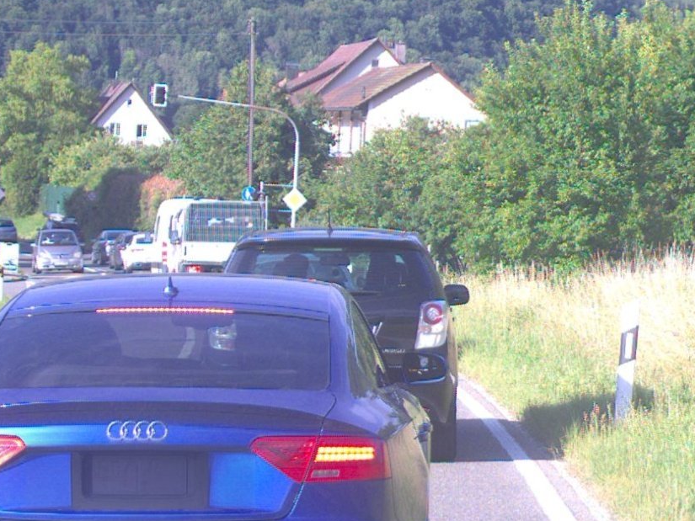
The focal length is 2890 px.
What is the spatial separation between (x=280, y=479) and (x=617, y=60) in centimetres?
5376

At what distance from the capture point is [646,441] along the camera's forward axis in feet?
63.3

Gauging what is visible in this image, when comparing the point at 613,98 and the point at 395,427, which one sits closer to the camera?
the point at 395,427

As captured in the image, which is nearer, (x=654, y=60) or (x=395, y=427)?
(x=395, y=427)

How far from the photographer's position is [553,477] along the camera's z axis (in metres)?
18.5

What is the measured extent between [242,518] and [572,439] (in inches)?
507

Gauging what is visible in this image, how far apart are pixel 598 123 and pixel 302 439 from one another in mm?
52984

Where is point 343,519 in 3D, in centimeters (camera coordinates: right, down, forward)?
(-1, 80, 897)

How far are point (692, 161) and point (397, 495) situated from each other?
217 feet

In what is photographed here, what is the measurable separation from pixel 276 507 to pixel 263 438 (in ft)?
0.70

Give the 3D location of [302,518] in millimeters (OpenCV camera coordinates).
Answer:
(-141, 793, 8913)

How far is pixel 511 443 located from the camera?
71.2 ft

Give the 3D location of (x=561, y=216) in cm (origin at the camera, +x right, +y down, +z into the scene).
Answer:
(461, -94, 6204)

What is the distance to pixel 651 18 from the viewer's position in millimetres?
63743

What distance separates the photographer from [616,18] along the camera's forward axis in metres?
63.3

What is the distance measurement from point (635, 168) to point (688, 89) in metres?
2.16

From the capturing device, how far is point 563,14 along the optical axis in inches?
2501

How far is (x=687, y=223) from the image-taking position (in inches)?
2514

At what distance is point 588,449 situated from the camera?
20.4m

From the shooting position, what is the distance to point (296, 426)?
29.4 feet
